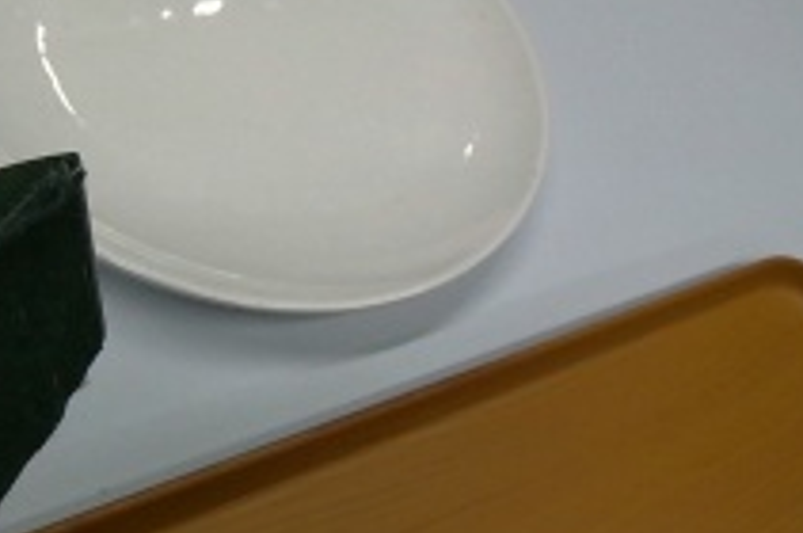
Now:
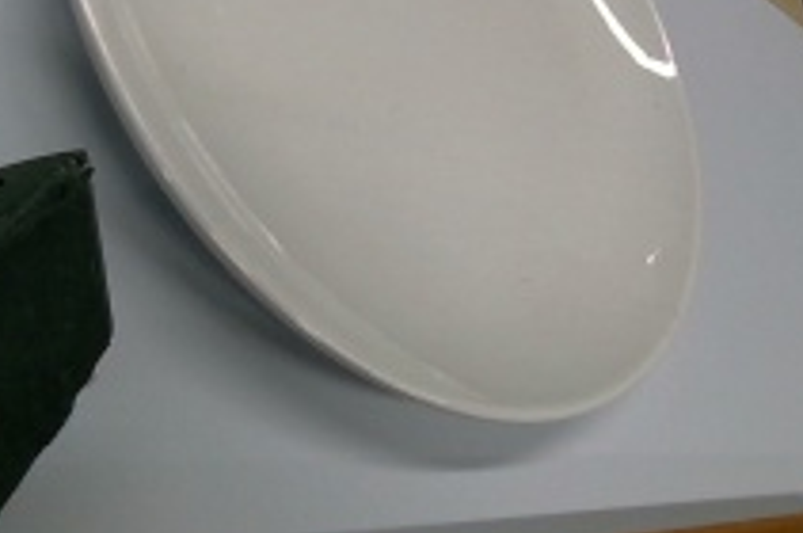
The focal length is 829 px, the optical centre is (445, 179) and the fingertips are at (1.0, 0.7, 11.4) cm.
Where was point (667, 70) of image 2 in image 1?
out of view
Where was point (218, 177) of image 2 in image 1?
[118, 228]
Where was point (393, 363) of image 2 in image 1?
[306, 295]
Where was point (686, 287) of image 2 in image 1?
[538, 142]
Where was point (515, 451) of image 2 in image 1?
[437, 319]
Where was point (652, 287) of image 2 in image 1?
[509, 154]
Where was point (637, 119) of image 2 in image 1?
[453, 19]
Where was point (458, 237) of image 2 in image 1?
[334, 188]
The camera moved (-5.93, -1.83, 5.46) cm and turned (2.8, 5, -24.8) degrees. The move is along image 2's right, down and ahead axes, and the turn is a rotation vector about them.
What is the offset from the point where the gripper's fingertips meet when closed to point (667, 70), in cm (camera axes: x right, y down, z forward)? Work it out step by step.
Same point in image 1: out of view, so can't triangulate
Depth ≈ 27.5 cm
Right of the camera = (x - centre x) × depth / focal length = (667 - 445) × 27.5 / 829 = 7.4 cm
Down from the camera = (y - centre y) × depth / focal length = (70 - 179) × 27.5 / 829 = -3.6 cm
Offset = (right, down, depth) - fingertips = (7.4, -3.6, 27.5) - (1.0, 0.7, 11.4) = (6.4, -4.3, 16.1) cm
Between the fingers? no
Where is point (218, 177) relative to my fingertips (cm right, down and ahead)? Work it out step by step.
Same point in image 1: (118, 228)
Lens distortion: small
With the camera's turn undone = (118, 228) rotated by (-2.8, -5, 24.8) degrees = (35, 107)
Shift in x = 35 - 218 = -183 px
Pixels from centre = 35 - 445 = -410 px
Depth = (focal length × move right - pixels from centre × move ahead) / shift = (829 × (-5.93) - (-410) × 5.46) / (-183) = (-4915.97 - (-2238.6)) / (-183) = -2677.37 / (-183) = 14.6 cm
Right of the camera = (x - centre x) × depth / focal length = (218 - 445) × 14.6 / 829 = -4.0 cm
Down from the camera = (y - centre y) × depth / focal length = (177 - 179) × 14.6 / 829 = 0.0 cm
Offset = (right, down, depth) - fingertips = (-4.0, 0.0, 14.6) - (1.0, 0.7, 11.4) = (-5.0, -0.7, 3.2) cm
Between the fingers? no
